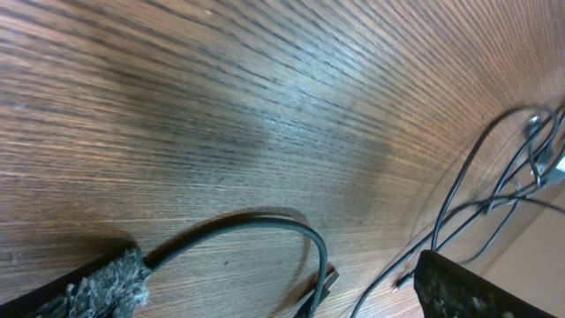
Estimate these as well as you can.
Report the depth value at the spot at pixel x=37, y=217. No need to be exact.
It's about 3 inches away.

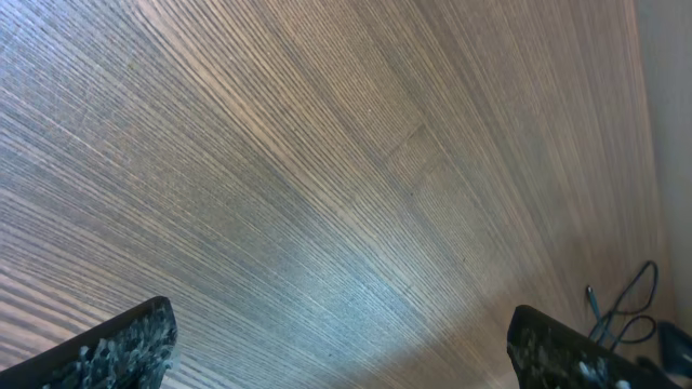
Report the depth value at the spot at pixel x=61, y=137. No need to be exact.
It's about 6 inches away.

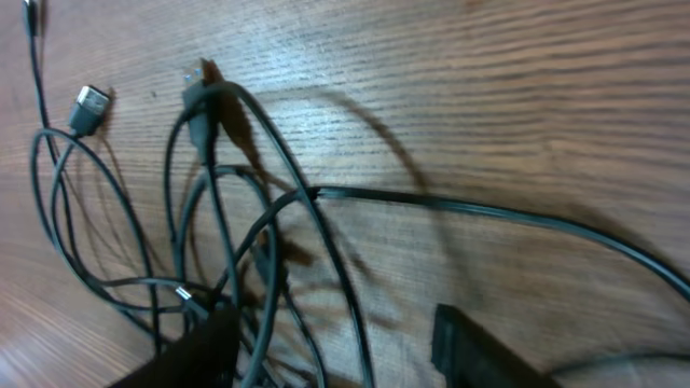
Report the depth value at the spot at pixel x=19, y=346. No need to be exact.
It's about 15 inches away.

